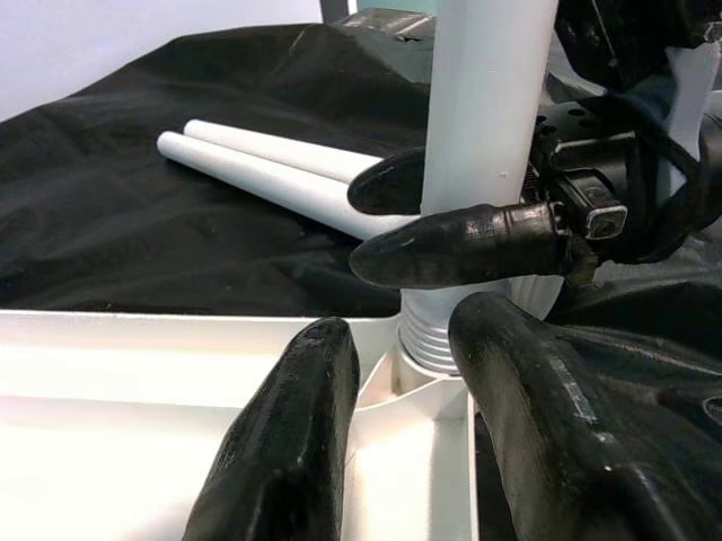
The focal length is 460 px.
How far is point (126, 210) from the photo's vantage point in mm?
336

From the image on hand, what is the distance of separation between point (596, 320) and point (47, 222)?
365 mm

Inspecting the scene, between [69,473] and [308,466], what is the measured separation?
19.1cm

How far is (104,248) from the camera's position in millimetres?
303

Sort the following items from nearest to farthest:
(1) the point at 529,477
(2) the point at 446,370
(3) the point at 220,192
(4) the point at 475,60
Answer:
(1) the point at 529,477
(4) the point at 475,60
(2) the point at 446,370
(3) the point at 220,192

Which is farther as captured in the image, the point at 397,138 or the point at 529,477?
the point at 397,138

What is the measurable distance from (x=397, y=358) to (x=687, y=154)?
130 millimetres

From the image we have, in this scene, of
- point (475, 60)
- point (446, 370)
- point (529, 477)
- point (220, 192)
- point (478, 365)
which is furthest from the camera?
point (220, 192)

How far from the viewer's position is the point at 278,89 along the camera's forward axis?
45.9cm

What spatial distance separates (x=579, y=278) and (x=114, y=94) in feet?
1.61

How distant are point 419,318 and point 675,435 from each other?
0.430 ft

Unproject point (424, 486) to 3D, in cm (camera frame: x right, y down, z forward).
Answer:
(2.3, 8.3, 17.5)

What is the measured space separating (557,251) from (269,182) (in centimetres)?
23.7

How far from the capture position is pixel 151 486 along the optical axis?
18.9 centimetres

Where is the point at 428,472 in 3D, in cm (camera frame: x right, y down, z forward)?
(2.4, 7.9, 17.8)

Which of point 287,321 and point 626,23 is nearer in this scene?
point 626,23

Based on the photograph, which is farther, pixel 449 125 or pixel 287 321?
pixel 287 321

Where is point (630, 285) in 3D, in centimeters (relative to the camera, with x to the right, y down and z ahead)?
(14.1, 0.8, 24.2)

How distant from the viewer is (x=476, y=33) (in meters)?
0.13

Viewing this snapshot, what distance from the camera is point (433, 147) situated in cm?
15.3

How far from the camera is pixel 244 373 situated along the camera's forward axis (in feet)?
0.71

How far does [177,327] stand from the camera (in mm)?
221

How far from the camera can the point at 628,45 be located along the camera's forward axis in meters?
0.14
